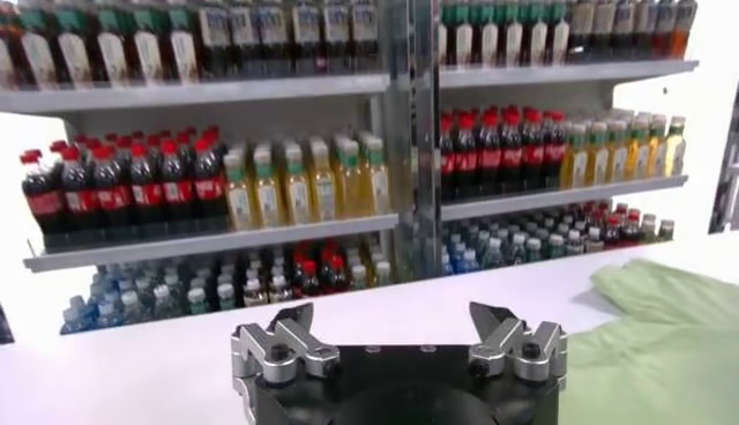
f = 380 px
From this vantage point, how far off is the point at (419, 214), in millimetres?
941 millimeters
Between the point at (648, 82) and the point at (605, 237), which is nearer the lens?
the point at (605, 237)
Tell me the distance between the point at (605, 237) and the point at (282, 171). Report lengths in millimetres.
1020 millimeters
